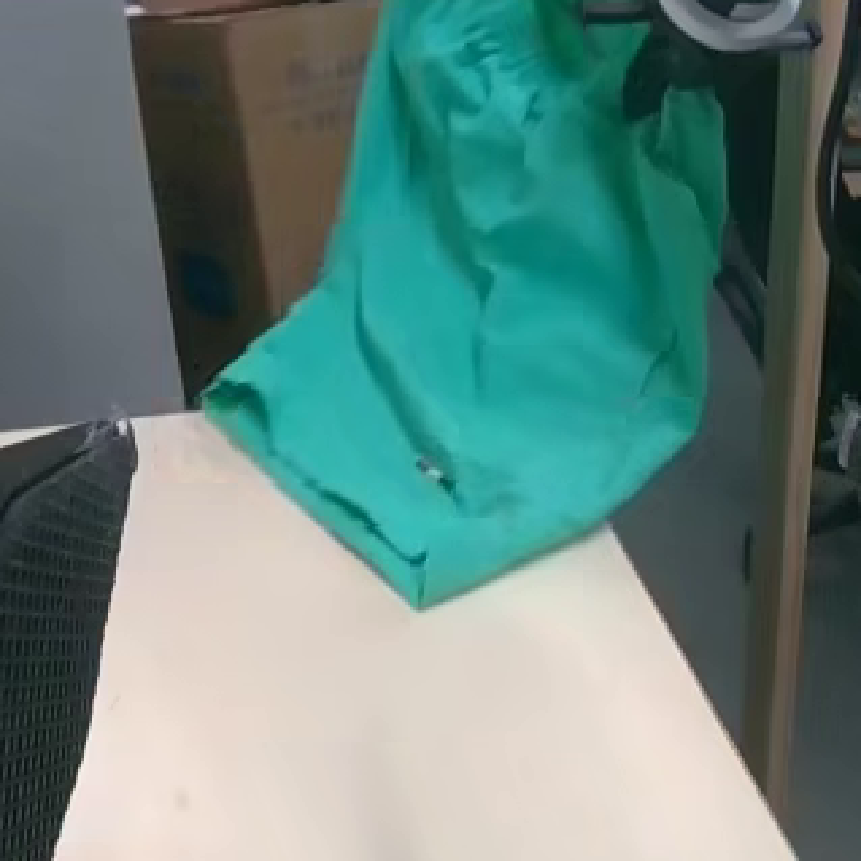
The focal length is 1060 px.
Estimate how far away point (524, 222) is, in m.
0.484
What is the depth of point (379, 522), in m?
0.437
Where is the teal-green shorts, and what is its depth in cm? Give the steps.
Pixel: (508, 246)
Opposite edges: (346, 179), (705, 329)
Span in pixels = √((705 - 346)² + (329 - 179)²) = 389 px
Physical span ≈ 18.2 cm
Distance = focal length × physical span / span in pixels = 1060 × 18.2 / 389 = 49.6 cm
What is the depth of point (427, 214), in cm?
50.6
